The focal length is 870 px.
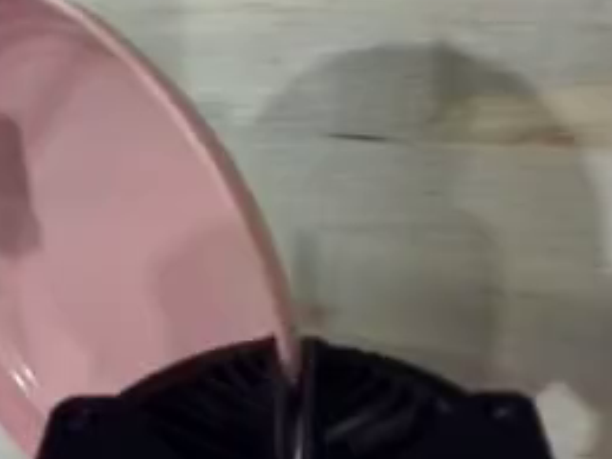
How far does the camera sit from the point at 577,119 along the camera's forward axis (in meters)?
0.356

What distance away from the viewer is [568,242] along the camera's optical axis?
35.8 centimetres

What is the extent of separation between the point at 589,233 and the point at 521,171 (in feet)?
0.125

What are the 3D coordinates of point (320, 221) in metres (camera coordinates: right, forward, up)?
(0.007, 0.412, 0.004)

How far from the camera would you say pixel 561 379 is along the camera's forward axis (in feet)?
1.175

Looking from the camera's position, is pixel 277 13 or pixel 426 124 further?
pixel 277 13

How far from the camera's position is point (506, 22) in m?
0.371

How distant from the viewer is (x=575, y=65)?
35.8 cm

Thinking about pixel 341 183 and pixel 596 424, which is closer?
pixel 596 424

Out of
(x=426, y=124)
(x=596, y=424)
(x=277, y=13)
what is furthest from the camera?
(x=277, y=13)

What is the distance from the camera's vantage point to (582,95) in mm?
356

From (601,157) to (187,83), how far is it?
210mm

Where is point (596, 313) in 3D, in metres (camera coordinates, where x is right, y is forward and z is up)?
(0.117, 0.352, -0.034)

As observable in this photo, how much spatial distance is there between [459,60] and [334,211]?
88 millimetres

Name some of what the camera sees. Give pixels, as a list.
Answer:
- plate (48, 202)

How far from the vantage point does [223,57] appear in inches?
17.29

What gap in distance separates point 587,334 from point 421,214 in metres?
0.087

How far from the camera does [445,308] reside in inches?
15.04
